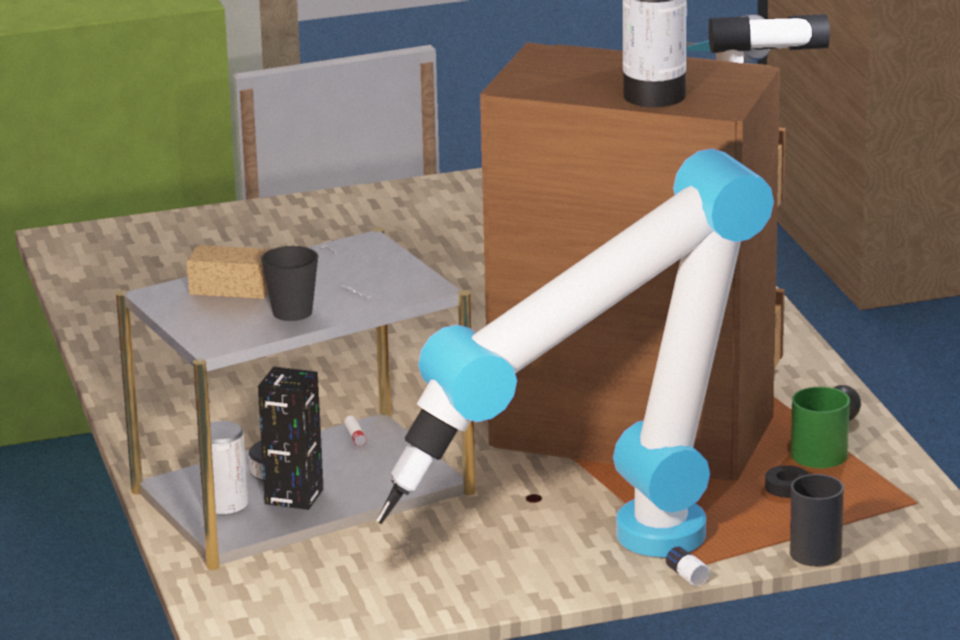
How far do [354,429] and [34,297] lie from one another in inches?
81.81

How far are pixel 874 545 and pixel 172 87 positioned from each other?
2539 millimetres

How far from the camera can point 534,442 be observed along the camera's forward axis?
4830mm

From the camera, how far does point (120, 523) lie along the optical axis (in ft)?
21.629

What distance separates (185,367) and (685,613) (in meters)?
1.472

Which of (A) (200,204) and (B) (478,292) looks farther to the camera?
(A) (200,204)

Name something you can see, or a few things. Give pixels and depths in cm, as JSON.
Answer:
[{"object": "cup", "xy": [290, 281], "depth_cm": 449.3}]

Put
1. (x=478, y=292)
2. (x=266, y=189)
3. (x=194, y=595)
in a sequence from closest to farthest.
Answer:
1. (x=194, y=595)
2. (x=478, y=292)
3. (x=266, y=189)

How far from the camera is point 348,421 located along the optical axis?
4878mm

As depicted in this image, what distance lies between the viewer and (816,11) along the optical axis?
24.300 feet

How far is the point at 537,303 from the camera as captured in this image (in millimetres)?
4364

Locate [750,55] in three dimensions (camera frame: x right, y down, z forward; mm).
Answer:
(436, -426, 5249)

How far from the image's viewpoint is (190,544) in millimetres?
4620

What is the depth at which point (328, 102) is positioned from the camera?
657.3 centimetres

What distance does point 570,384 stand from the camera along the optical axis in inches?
187.71

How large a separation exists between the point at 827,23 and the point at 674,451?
3.128ft

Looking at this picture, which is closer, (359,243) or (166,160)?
(359,243)

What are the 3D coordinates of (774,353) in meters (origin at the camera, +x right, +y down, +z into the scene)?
(0.441, 0.050, 4.881)
